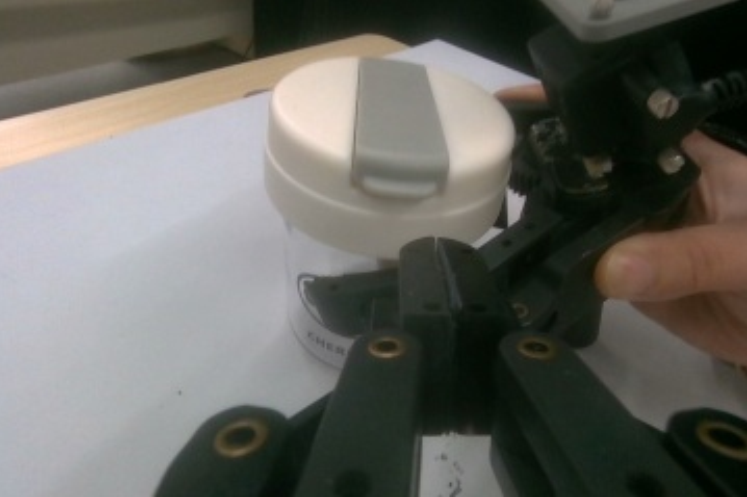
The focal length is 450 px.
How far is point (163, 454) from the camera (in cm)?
16.7
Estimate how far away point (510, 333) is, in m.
0.075
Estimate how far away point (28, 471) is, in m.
0.157
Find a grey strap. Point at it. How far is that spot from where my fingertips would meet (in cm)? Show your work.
Where the fingertips would meet: at (429, 277), depth ≈ 11.4 cm
Grey strap: at (398, 123), depth ≈ 13.0 cm
Forward = object depth − fingertip depth = 13.0 − 11.4 = 1.6 cm
Right of the fingertips ≈ -0.8 cm
Down from the fingertips ≈ -4.3 cm
Straight-line distance = √(forward² + right² + down²) = √(1.6² + (-0.8)² + (-4.3)²) = 4.7 cm
